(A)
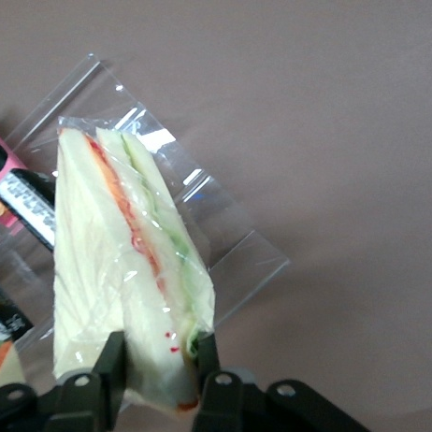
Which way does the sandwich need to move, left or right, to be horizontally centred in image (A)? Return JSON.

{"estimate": "right"}

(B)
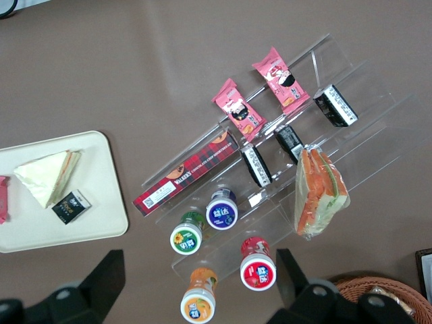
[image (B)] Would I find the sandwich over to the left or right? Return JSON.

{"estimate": "left"}

